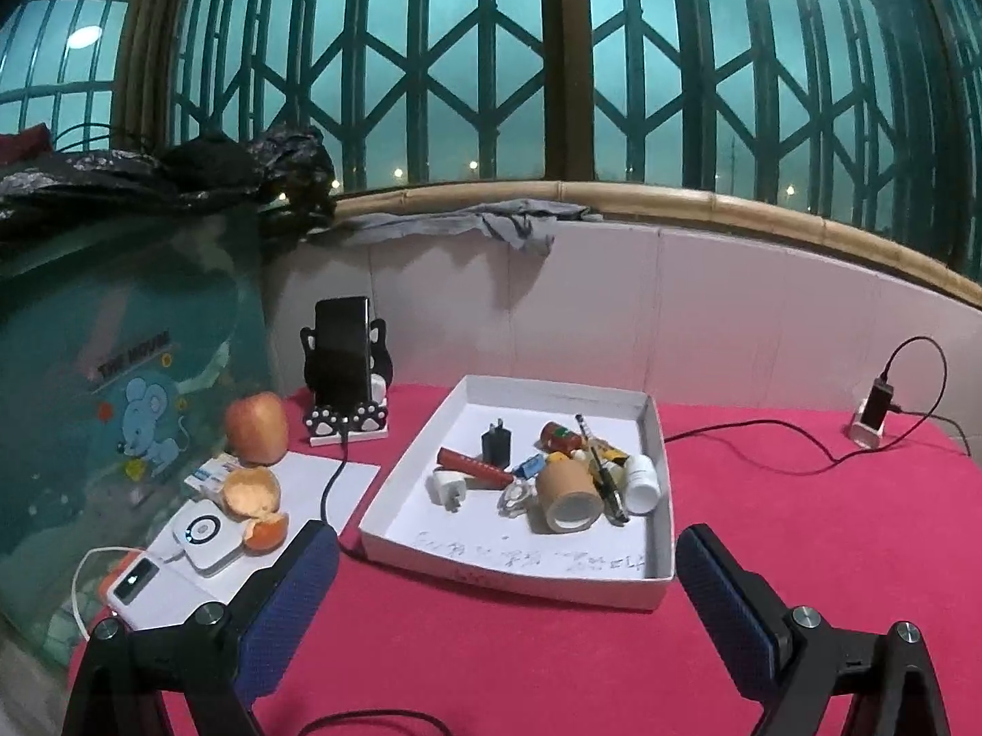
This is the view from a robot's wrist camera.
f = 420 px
Estimate the brown tape roll's real width, not how big it looks in the image. Give it in centimeters.
4.9 cm
How far from the camera would you say the small charger stand seen at [863, 434] is (centimeters)?
46.8 cm
